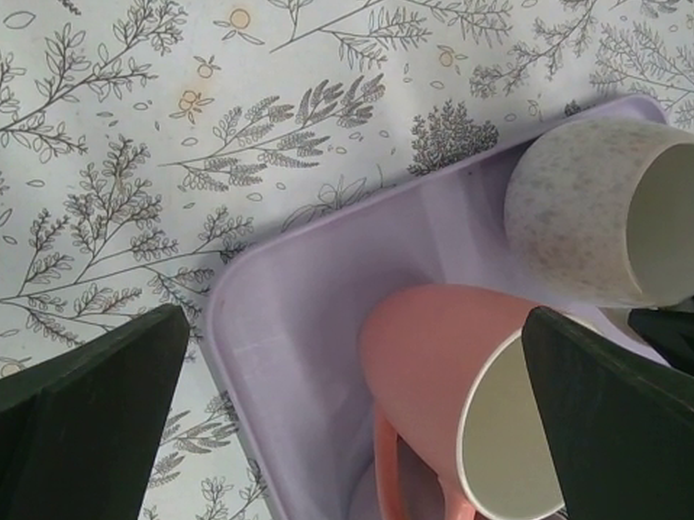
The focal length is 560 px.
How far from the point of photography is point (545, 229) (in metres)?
0.27

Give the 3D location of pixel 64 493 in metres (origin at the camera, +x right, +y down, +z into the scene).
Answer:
(-0.046, 0.038, 0.093)

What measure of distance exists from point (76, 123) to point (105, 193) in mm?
29

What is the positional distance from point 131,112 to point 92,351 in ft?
0.48

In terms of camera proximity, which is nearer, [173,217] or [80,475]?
[80,475]

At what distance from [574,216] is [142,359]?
0.20 m

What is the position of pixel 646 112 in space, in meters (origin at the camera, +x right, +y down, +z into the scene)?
(0.187, -0.092, 0.341)

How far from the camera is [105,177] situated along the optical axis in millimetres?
229

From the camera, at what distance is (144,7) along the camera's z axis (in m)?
0.22

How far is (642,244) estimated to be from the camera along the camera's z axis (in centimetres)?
28.3

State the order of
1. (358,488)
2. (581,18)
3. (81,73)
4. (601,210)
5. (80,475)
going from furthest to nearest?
(581,18)
(358,488)
(601,210)
(81,73)
(80,475)

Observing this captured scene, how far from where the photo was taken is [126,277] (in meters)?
0.24

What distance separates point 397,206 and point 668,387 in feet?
0.66

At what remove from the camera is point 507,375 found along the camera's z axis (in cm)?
26.7

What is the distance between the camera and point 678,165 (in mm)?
263

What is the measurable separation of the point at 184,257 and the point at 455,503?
150 millimetres

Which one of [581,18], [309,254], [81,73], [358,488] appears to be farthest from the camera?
[581,18]

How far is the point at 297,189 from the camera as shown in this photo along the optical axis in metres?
0.26

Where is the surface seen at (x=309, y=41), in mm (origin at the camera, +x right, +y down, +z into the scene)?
(-17, -100, 254)

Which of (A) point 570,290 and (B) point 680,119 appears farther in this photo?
(B) point 680,119

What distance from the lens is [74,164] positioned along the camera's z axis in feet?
0.73

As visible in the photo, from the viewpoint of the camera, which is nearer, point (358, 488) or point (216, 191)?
point (216, 191)

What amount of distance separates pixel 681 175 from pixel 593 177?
0.06 metres
